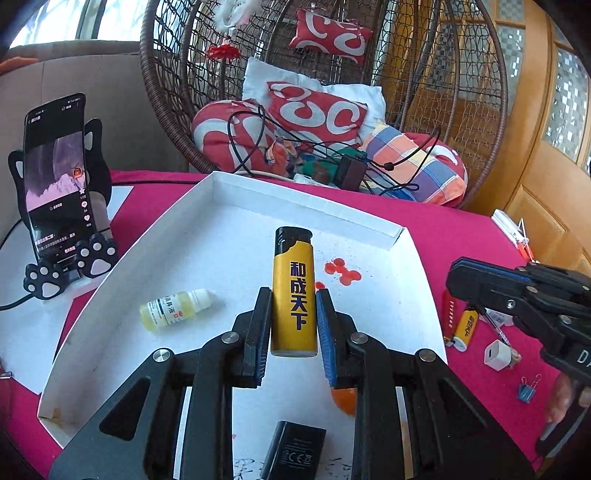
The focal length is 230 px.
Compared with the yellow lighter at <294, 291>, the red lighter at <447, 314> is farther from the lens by 9 cm.
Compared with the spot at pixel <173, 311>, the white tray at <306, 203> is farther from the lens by 13 cm.
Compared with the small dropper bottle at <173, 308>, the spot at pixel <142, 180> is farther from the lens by 14 cm.
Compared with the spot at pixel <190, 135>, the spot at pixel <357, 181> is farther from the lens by 6 cm.
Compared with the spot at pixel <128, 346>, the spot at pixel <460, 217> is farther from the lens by 32 cm.
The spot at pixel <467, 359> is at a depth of 17 cm.
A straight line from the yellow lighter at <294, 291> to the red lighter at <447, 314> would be 20 cm long.
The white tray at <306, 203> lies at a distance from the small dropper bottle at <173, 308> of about 19 cm.
